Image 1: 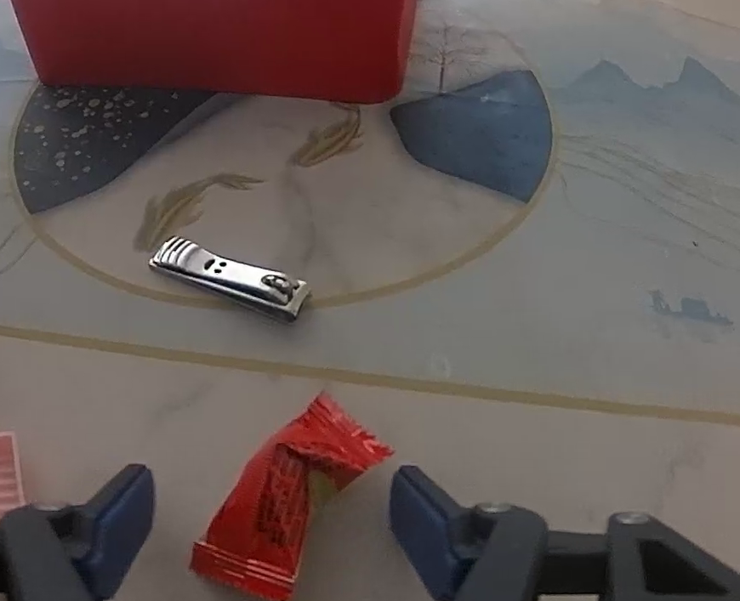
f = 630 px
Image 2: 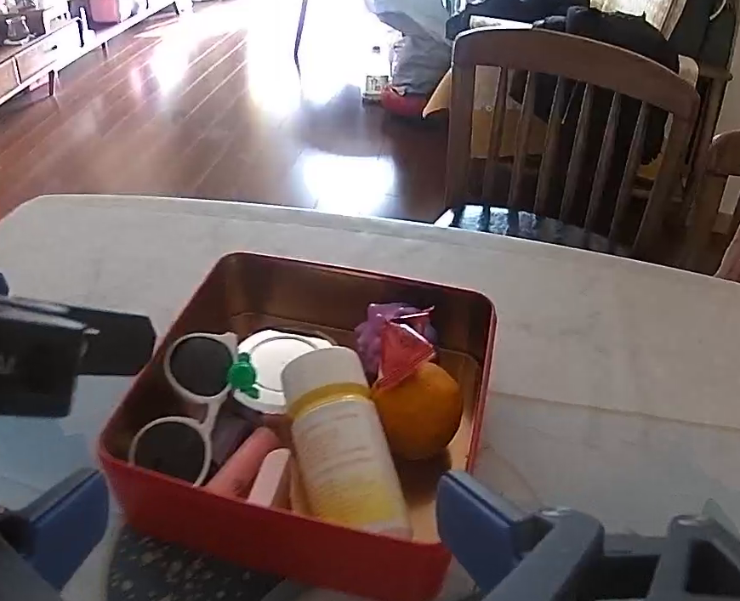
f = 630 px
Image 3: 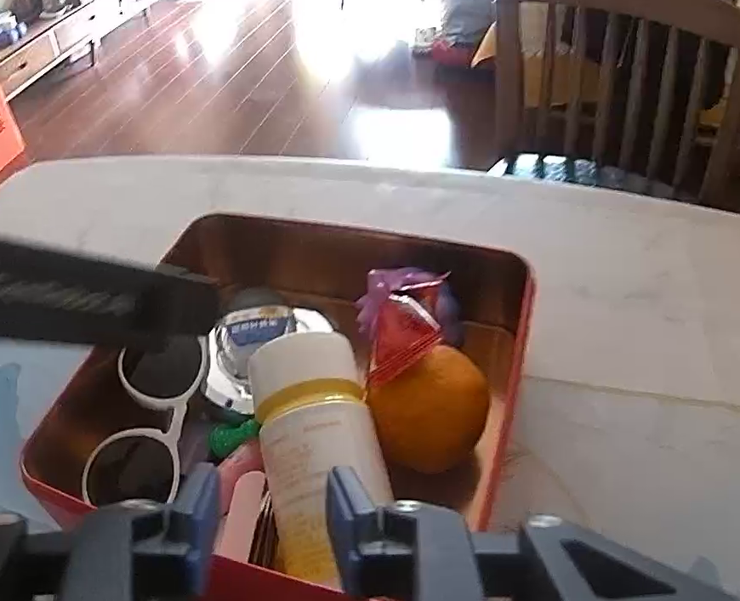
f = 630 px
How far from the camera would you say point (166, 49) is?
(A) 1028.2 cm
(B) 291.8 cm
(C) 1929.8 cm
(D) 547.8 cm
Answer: (B)
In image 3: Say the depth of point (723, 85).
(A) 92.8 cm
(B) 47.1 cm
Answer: (A)
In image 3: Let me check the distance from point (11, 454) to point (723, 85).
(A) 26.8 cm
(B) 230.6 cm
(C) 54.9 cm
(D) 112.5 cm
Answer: (D)
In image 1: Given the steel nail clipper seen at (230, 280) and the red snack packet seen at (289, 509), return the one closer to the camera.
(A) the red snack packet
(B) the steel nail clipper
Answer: (A)
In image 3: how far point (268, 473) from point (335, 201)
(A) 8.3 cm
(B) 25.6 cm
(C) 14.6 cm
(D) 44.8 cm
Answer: (B)
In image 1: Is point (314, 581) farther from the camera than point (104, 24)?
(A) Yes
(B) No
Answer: (B)
